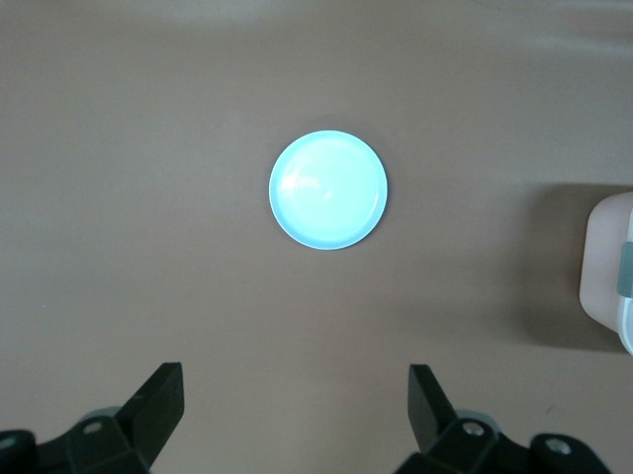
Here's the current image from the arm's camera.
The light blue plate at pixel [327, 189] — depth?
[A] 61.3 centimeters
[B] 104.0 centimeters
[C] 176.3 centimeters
[A]
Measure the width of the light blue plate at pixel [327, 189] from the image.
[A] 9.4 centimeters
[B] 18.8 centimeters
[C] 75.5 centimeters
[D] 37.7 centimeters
[B]
